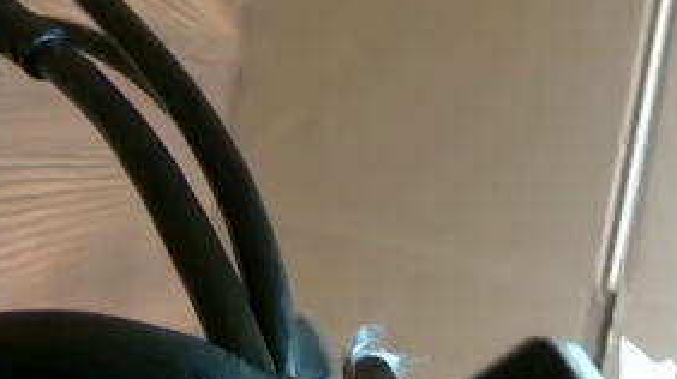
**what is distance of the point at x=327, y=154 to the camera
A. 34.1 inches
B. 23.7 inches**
A.

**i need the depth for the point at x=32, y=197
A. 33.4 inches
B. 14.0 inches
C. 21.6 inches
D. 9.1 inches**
C.

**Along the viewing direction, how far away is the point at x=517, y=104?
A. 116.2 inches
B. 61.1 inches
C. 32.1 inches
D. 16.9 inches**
C.

